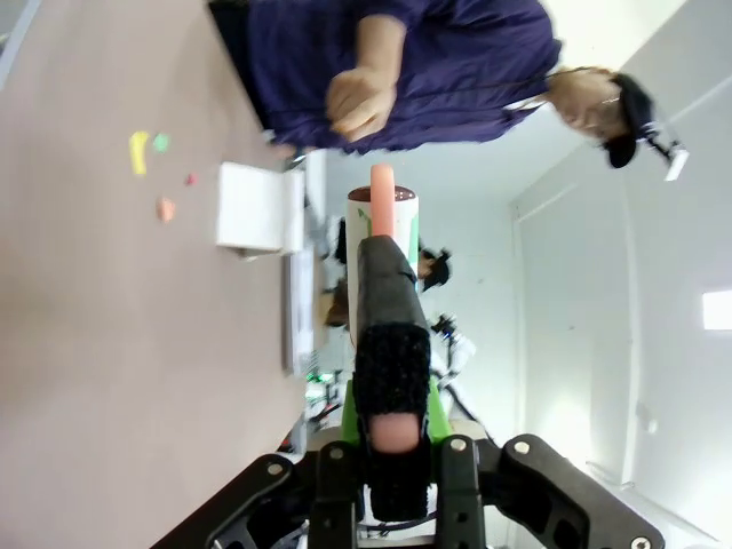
Q1. Depth estimate for the spot at (204, 527), please.
[a] 26 cm [b] 8 cm [c] 4 cm [d] 14 cm
A1. [b]

Q2. If I'm looking through this camera, how far away is the spot at (198, 366)?
[a] 41 cm [b] 67 cm
A2. [a]

Q3. How much distance lies between the spot at (303, 90) and the spot at (184, 328), point to point?
[a] 22 cm [b] 14 cm [c] 35 cm [d] 55 cm
A3. [d]

Q4. If you measured straight from the spot at (72, 138) to the spot at (583, 50) with a ruler, what would you get?
[a] 314 cm [b] 520 cm
A4. [a]

